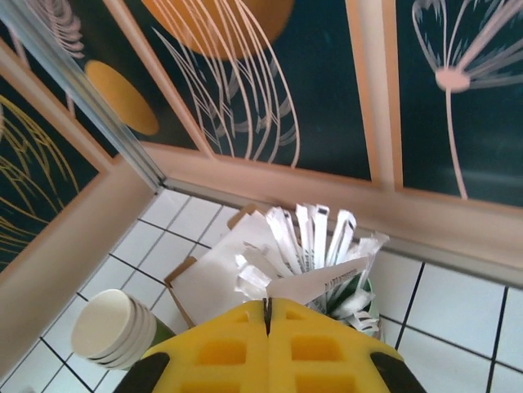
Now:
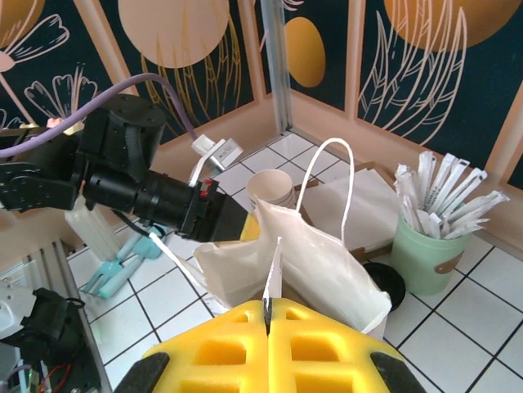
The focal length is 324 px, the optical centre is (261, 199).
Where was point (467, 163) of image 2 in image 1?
[327, 208]
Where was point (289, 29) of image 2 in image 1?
[92, 78]
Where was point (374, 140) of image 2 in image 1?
[246, 173]
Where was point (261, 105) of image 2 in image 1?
[113, 172]
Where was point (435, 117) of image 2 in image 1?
[288, 132]
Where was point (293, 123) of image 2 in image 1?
[165, 173]
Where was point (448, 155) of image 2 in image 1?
[300, 206]
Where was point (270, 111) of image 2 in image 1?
[130, 173]
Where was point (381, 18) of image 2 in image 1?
[162, 35]
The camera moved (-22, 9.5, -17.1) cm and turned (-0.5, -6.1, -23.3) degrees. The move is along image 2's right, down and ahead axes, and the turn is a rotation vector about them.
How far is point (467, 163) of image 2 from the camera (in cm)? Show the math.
Same point in image 1: (327, 208)
Lens distortion: small
Without the rotation = (327, 208) rotated by (0.5, 6.1, 23.3) degrees = (354, 239)
Parallax in x = 354 - 467 = -113 px
Pixels from centre = 354 - 261 = 93 px
Depth = (focal length × move right - pixels from centre × move ahead) / parallax = (324 × (-22) - 93 × (-17.1)) / (-113) = (-7128 - (-1590.3)) / (-113) = -5537.7 / (-113) = 49.0 cm
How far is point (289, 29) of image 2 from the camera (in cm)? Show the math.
Same point in image 1: (92, 78)
Lens distortion: small
Without the rotation = (92, 78) rotated by (0.5, 6.1, 23.3) degrees = (191, 31)
Parallax in x = 191 - 289 = -98 px
Pixels from centre = 191 - 261 = -70 px
Depth = (focal length × move right - pixels from centre × move ahead) / parallax = (324 × (-22) - (-70) × (-17.1)) / (-98) = (-7128 - 1197) / (-98) = -8325 / (-98) = 84.9 cm
